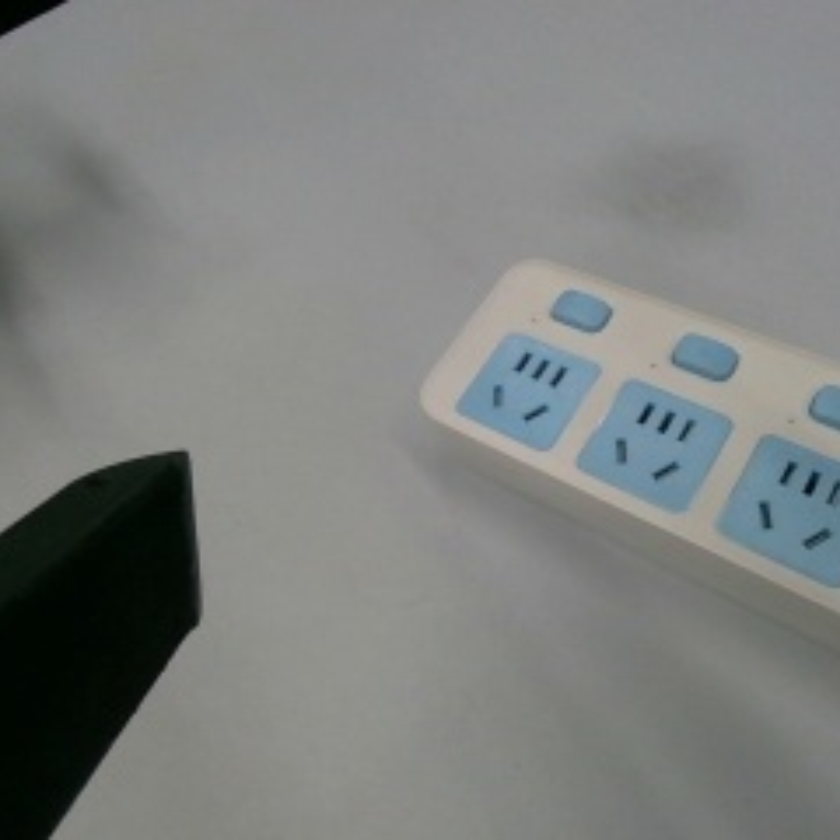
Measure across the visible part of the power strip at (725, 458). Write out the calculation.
True size ≈ 7.2 cm
Edge pixels: (673, 564), (782, 345)
Size in pixels = √((782 - 673)² + (564 - 345)²) = 245 px
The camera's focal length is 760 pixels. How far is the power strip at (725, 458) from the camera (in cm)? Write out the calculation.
Distance from the camera = focal length · true size / size in pixels = 760 · 7.2 / 245 = 22.3 cm
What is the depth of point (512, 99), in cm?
35.2
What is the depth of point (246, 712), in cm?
22.9
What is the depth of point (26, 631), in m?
0.062
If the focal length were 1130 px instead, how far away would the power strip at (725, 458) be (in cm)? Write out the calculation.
Distance from the camera = focal length · true size / size in pixels = 1130 · 7.2 / 245 = 33.2 cm
